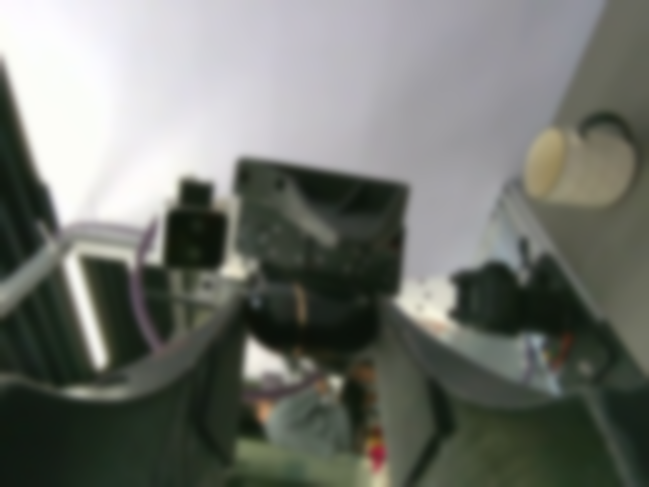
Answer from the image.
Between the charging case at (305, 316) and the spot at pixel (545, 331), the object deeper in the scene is the spot at pixel (545, 331).
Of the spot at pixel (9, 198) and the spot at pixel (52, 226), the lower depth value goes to the spot at pixel (9, 198).
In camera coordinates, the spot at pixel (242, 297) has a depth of 13.5 cm.
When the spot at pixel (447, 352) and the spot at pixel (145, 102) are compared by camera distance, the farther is the spot at pixel (145, 102).
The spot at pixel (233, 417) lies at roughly 10.6 cm from the camera.
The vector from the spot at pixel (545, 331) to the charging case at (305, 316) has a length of 48.5 cm.
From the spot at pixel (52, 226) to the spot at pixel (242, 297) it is 284.3 cm.
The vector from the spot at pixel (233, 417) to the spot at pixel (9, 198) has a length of 260.3 cm.
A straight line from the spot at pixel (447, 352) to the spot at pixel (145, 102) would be 75.8 cm long.
